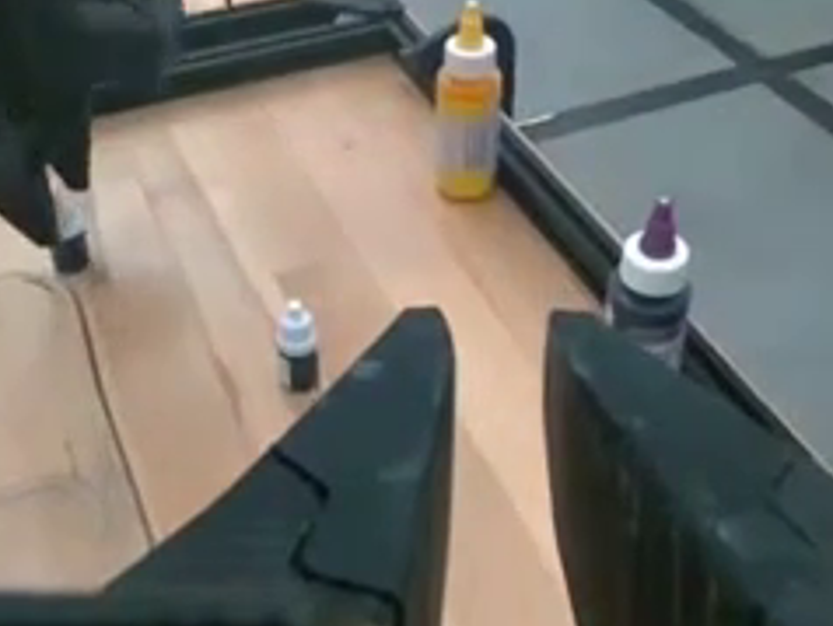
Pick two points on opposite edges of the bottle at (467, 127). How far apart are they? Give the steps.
Actual span ≈ 11.4 cm
Endpoints: (467, 1), (467, 201)
Span in pixels = 201 - 1 = 200 px
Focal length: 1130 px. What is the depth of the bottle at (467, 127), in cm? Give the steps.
Distance from the camera = focal length * actual span / span in pixels = 1130 * 11.4 / 200 = 64.4 cm
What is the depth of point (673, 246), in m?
0.462
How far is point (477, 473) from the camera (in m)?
0.499
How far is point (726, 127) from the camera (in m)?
2.210
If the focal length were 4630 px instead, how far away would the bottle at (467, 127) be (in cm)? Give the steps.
Distance from the camera = focal length * actual span / span in pixels = 4630 * 11.4 / 200 = 263.9 cm
